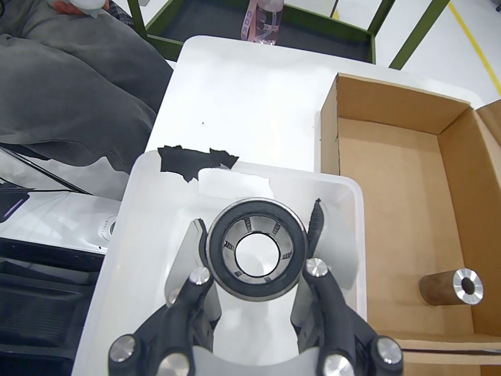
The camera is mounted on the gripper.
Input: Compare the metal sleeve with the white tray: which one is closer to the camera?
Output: white tray
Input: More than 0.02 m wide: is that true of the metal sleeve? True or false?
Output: True
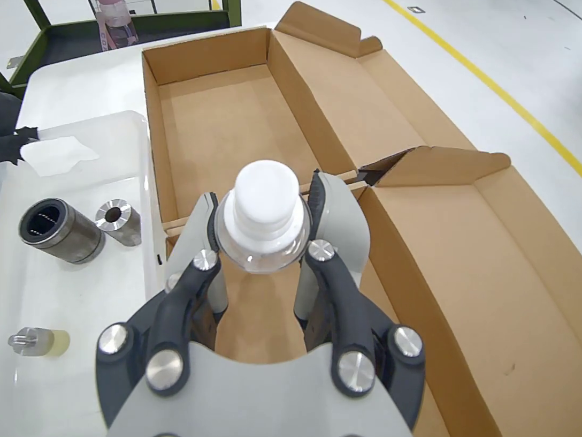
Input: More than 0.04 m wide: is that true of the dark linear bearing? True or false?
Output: True
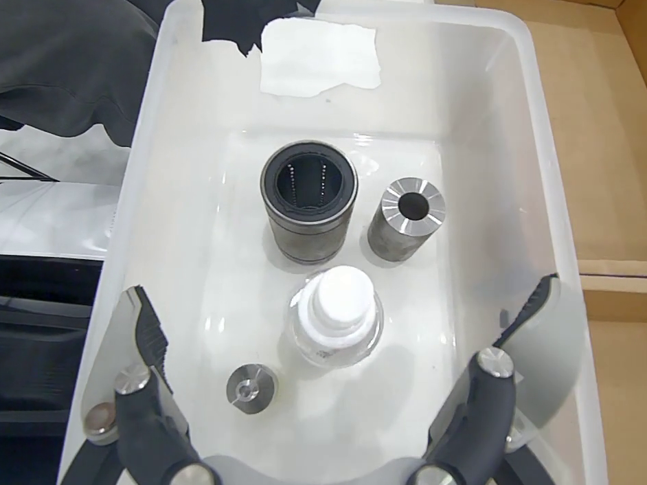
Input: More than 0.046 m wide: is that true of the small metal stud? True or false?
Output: False
